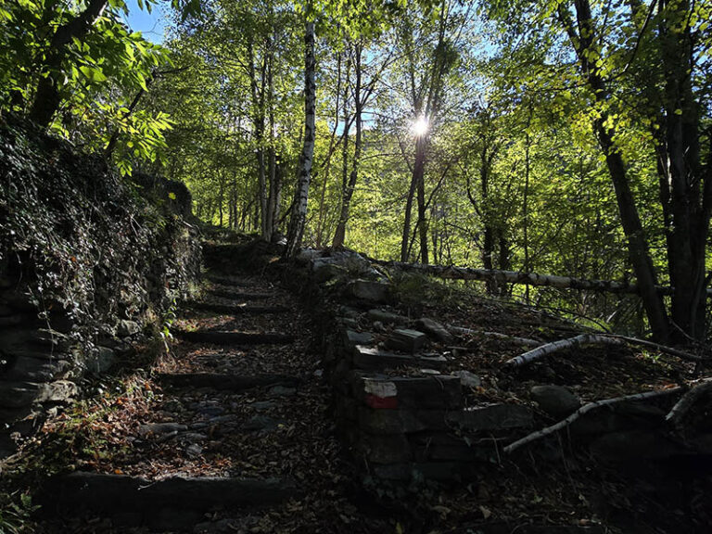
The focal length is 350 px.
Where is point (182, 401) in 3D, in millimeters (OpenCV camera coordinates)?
(-1993, 1547, 3990)

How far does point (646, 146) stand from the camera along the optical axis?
6684 millimetres

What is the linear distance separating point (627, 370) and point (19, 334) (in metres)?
5.92

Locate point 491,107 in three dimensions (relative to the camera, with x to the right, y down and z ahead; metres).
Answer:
(2.45, -2.89, 6.28)

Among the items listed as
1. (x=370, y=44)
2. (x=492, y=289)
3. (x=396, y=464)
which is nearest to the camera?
(x=396, y=464)

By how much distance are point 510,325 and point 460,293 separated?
1.67m

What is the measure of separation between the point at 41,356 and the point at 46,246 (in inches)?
36.7

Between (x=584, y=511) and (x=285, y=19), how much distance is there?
50.1 feet

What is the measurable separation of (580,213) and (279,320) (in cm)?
1015

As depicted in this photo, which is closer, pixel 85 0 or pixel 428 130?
pixel 85 0

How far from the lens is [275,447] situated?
133 inches

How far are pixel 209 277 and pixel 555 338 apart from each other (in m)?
8.65

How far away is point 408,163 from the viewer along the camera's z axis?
1683 centimetres

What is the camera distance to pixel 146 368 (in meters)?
4.11

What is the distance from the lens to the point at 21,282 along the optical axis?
9.20 feet

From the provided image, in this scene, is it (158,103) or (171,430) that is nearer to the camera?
(171,430)

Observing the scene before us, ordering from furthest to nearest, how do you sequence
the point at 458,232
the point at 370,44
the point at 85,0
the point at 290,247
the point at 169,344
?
the point at 458,232 → the point at 370,44 → the point at 290,247 → the point at 169,344 → the point at 85,0

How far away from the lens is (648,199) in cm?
898

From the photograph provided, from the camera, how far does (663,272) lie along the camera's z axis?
8.90 m

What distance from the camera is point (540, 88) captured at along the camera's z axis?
17.9 feet

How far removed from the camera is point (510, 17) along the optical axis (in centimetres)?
638

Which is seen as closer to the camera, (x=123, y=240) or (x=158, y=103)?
(x=123, y=240)

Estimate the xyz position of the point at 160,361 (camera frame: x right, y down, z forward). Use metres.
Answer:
(-2.48, 1.19, 4.42)
